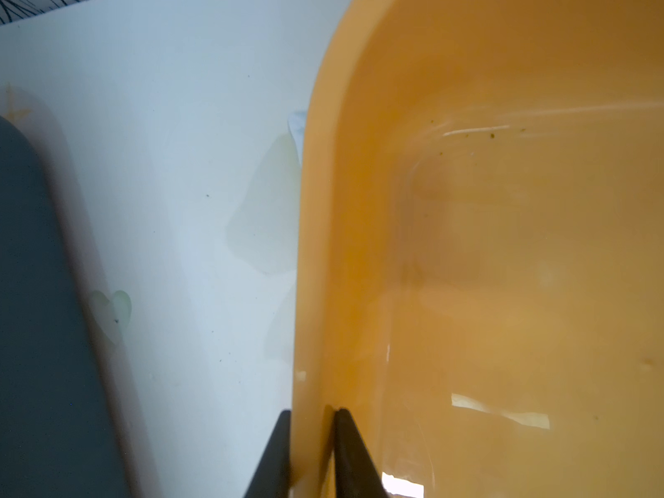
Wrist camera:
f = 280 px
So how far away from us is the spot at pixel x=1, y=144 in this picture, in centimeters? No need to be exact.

The spot at pixel x=1, y=144 sits about 14 centimeters away.

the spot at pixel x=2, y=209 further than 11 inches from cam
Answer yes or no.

No

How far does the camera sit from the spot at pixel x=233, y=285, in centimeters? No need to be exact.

The camera is 15 centimeters from the spot at pixel x=233, y=285.

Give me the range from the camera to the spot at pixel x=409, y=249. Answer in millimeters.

Around 124 millimeters.

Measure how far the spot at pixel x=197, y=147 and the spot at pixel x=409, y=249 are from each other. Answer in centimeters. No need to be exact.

Somewhere around 13 centimeters.

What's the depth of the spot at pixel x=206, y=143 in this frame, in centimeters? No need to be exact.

The spot at pixel x=206, y=143 sits about 15 centimeters away.

